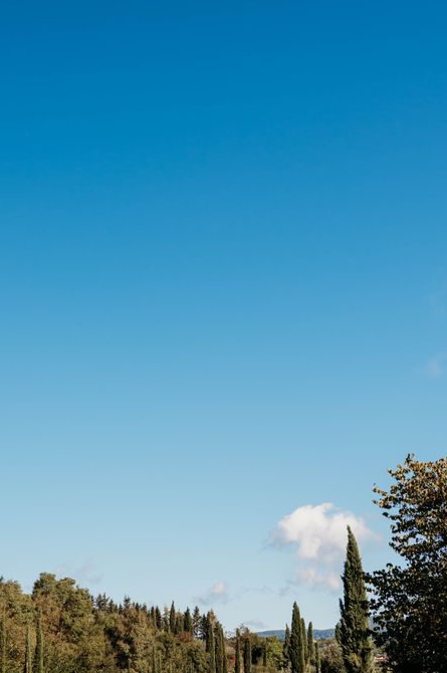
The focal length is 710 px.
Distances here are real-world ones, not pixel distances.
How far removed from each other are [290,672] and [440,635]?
56650 mm

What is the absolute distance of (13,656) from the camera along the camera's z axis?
54200mm

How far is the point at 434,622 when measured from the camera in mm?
20415

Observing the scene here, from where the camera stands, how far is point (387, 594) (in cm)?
2182

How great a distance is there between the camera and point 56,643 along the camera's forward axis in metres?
62.9

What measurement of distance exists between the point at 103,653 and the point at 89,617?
4.83 m

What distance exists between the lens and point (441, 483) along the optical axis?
21471 millimetres

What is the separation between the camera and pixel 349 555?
183 ft

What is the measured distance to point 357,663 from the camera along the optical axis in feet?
159

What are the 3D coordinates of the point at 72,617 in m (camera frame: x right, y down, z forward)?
(-15.94, 29.82, 72.73)

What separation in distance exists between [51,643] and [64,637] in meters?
9.54

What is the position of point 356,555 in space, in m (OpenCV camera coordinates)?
(10.71, 17.83, 55.69)

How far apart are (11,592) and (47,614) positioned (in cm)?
416

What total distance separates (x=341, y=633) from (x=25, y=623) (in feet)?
88.7

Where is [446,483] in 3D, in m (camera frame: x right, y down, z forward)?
(6.87, 4.58, 21.39)

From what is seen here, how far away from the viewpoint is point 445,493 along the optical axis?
69.8 feet

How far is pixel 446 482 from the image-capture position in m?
21.4
